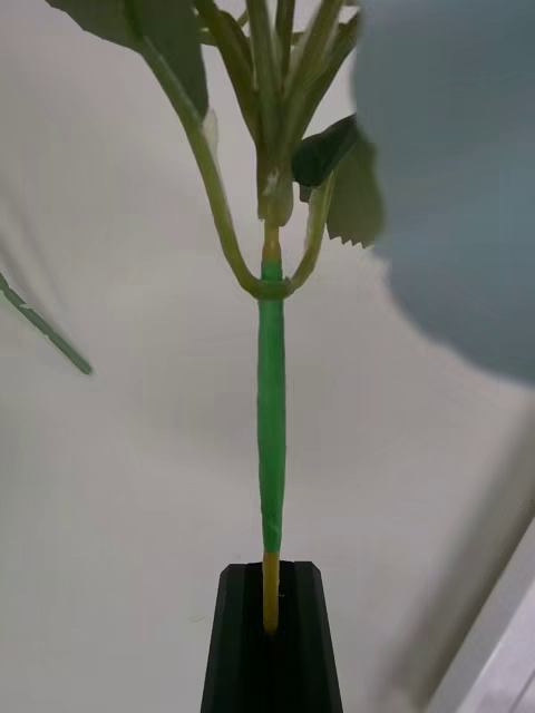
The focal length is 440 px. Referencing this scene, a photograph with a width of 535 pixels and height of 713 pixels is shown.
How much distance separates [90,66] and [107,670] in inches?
15.27

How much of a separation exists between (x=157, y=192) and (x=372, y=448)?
202 millimetres

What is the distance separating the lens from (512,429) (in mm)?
284

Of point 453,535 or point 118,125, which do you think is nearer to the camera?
point 118,125

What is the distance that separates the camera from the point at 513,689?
1.070ft

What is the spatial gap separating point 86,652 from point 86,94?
359mm

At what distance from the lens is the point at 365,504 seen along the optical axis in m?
0.291

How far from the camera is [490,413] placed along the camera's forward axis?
281mm

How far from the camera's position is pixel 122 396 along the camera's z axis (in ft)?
0.874

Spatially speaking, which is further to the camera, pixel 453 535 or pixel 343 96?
pixel 453 535

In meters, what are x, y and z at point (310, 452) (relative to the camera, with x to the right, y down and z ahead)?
(0.031, 0.061, 0.281)

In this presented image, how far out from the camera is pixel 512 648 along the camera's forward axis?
0.908 ft

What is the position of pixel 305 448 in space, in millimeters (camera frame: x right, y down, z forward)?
(28, 58, 280)

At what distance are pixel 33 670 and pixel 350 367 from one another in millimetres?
310

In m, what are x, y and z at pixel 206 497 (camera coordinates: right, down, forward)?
(-0.036, 0.091, 0.285)

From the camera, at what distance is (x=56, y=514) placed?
0.925 feet

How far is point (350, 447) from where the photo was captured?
0.282 meters

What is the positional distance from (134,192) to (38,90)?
0.069 m

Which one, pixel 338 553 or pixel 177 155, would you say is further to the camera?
pixel 338 553

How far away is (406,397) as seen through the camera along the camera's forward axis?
10.85 inches

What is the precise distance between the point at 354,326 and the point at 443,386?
0.069m
